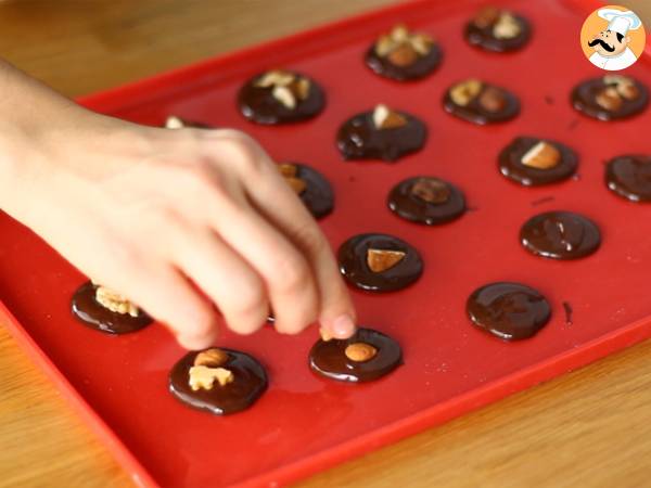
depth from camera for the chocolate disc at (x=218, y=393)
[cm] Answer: 84.1 cm, roughly.
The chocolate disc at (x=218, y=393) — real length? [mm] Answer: close to 44 mm
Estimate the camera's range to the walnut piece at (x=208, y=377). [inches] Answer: I'd estimate 33.2 in.
